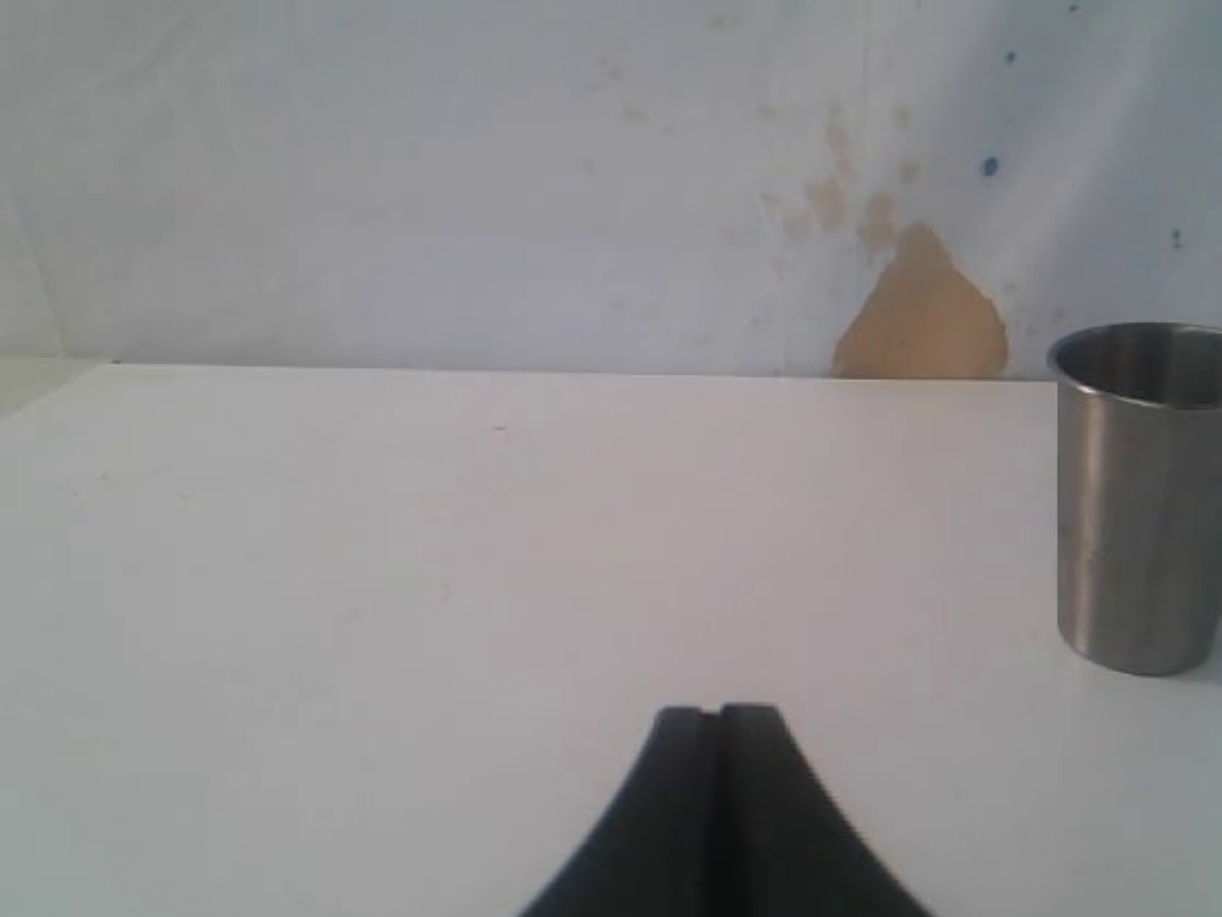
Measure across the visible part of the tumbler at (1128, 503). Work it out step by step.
Actual span ≈ 13.6 cm
Opposite edges: (1077, 650), (1192, 325)
Span in pixels = √((1192 − 1077)² + (650 − 325)²) = 345 px
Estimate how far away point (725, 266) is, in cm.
69.0
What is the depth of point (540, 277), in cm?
71.6
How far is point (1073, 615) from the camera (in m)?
0.43
